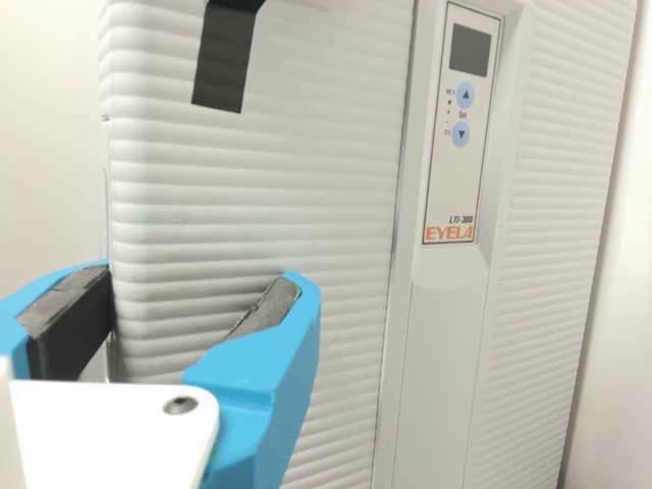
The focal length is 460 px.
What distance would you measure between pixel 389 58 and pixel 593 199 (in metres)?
0.15

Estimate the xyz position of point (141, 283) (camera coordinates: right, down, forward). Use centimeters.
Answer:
(-4.7, 1.0, 11.7)

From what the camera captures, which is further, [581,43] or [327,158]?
[581,43]

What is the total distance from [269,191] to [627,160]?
221mm

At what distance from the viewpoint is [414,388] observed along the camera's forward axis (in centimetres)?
19.5

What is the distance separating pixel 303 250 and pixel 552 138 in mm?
144

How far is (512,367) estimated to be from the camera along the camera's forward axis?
23.2 cm

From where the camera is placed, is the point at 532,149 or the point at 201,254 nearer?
the point at 201,254

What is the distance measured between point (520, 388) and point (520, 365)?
0.045ft

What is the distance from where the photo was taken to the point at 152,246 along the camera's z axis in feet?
0.38

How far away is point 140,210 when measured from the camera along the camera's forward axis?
0.11 m

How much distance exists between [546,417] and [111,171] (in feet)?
0.84

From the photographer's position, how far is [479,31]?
0.17 m

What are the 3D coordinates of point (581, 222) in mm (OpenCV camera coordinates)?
(133, -11, 240)

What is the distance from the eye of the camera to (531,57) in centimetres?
19.6

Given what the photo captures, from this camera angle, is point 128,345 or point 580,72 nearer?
point 128,345

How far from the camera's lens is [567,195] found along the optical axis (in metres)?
0.23

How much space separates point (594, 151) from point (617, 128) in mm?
24

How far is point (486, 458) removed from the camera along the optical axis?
9.18 inches

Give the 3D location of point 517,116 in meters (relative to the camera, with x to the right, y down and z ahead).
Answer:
(0.082, -0.054, 0.197)

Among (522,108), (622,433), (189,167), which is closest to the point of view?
(189,167)

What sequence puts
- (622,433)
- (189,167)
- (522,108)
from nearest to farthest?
(189,167) → (522,108) → (622,433)

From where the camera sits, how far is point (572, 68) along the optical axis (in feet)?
0.70
